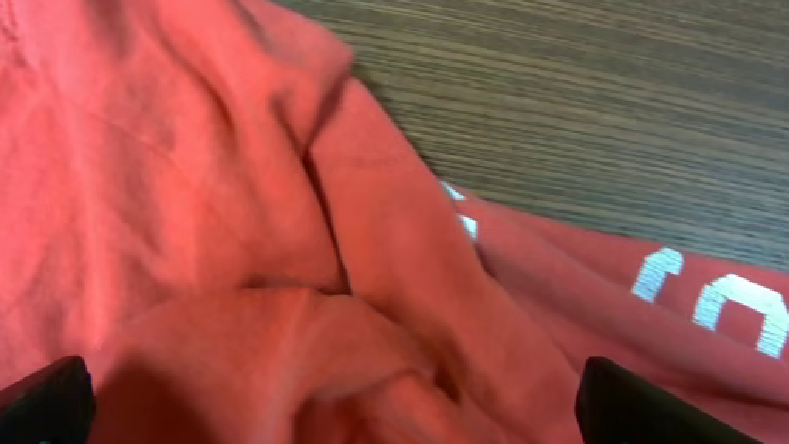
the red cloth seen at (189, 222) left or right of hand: Left.
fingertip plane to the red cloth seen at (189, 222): 5.3cm.
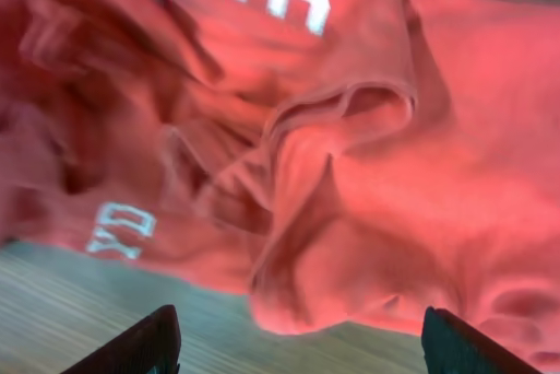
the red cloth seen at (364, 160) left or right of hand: Right.
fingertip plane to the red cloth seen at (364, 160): 8.7cm.
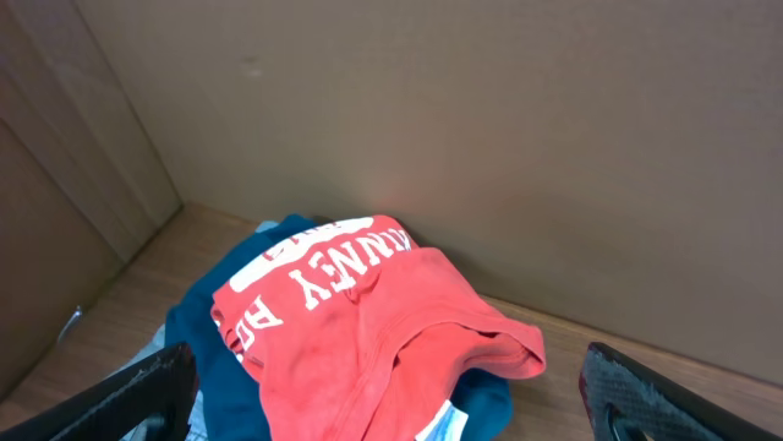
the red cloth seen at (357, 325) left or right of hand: Left.
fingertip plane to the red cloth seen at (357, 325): 17.1cm.
